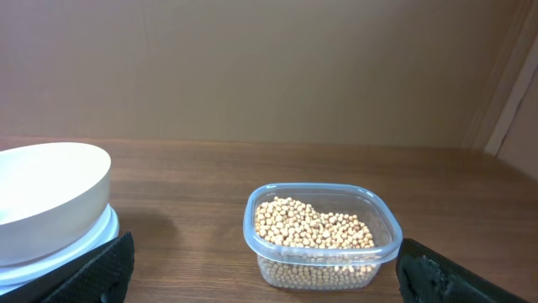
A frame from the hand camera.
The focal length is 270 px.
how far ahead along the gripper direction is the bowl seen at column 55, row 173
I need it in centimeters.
Around 23.7 centimeters
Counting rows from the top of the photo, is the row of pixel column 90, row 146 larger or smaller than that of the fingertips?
Smaller
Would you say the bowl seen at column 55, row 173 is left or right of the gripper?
Left
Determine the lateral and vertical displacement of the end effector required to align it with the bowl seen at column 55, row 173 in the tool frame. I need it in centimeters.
Left: 28.0 centimeters; down: 10.4 centimeters
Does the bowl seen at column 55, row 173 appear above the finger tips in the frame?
Yes
